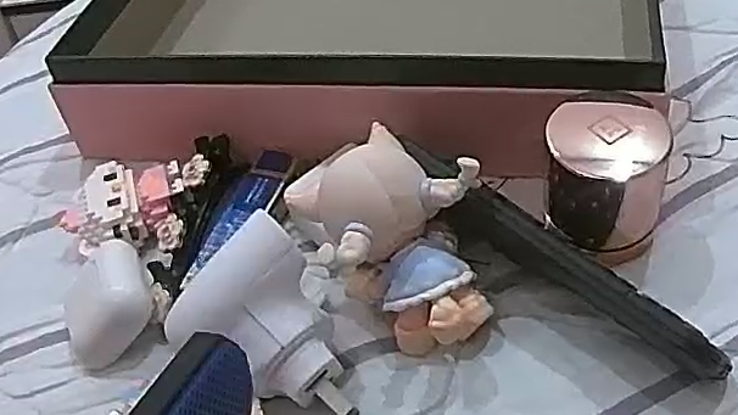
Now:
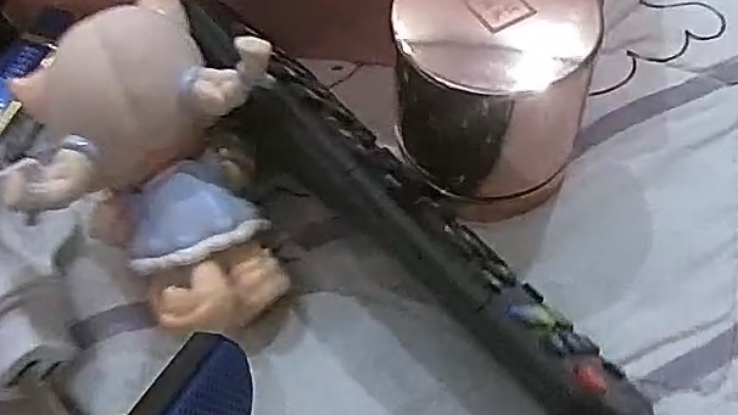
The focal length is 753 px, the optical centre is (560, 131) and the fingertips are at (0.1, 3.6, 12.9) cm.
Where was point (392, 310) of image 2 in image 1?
[557, 322]
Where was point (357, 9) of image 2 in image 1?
[503, 140]
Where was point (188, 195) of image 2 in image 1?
[426, 258]
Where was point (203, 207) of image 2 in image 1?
[437, 265]
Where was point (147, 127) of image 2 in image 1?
[403, 217]
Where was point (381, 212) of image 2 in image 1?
[555, 259]
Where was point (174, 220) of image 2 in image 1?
[419, 275]
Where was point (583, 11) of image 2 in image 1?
[658, 129]
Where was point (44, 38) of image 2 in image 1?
[269, 170]
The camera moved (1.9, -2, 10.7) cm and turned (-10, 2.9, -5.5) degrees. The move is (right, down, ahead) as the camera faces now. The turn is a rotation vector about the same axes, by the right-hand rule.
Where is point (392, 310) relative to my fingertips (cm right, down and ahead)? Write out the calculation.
Same point in image 1: (557, 322)
Lens distortion: small
With the camera's turn undone = (557, 322) rotated by (10, -2.9, 5.5) degrees = (508, 184)
Shift in y = 184 − 310 = -126 px
Pixels from centre = 184 − 131 = 53 px
Depth = (focal length × move down − pixels from centre × move ahead) / shift = (753 × (-2) − 53 × 10.7) / (-126) = (-1506 − 567.1) / (-126) = -2073.1 / (-126) = 16.5 cm
Right of the camera ≈ -3.8 cm
Down from the camera ≈ 4.1 cm
From the fingertips = (right, down, depth) − fingertips = (-3.8, 4.1, 16.5) − (0.1, 3.6, 12.9) = (-3.9, 0.5, 3.6) cm
If I closed now, would that point be between the fingertips? no
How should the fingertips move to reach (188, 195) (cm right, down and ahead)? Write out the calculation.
Same point in image 1: (426, 258)
Lens distortion: too large to triangulate
Depth ≈ 14.8 cm
Right of the camera ≈ -8.0 cm
Down from the camera ≈ 1.4 cm
From the fingertips = (right, down, depth) − fingertips = (-8.0, 1.4, 14.8) − (0.1, 3.6, 12.9) = (-8.1, -2.2, 1.9) cm
If I closed now, would that point be between the fingertips? no
